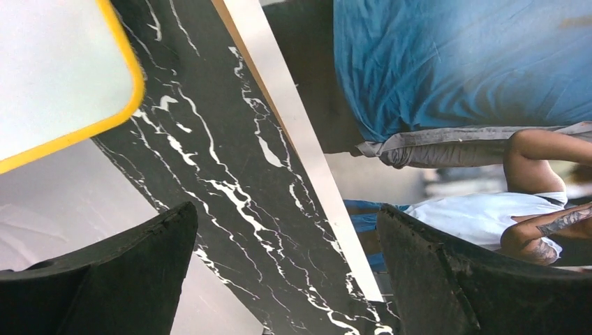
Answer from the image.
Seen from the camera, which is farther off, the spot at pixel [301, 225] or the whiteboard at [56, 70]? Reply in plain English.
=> It would be the spot at pixel [301, 225].
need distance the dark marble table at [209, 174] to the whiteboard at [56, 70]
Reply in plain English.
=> The distance is about 11.8 cm.
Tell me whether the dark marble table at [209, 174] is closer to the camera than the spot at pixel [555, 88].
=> no
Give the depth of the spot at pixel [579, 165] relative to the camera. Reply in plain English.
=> Roughly 15.0 cm from the viewpoint.
